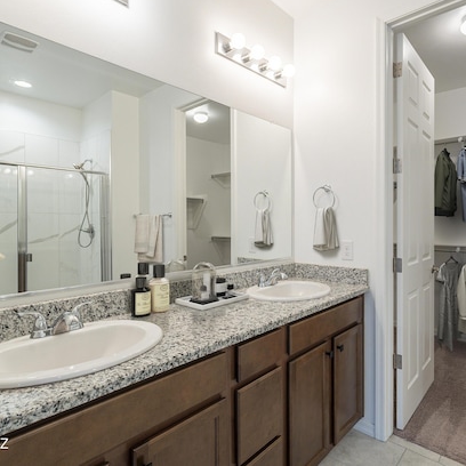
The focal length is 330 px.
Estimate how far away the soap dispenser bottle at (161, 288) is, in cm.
135.7
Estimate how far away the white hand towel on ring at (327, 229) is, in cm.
199.4
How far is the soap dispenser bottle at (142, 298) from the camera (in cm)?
129.3
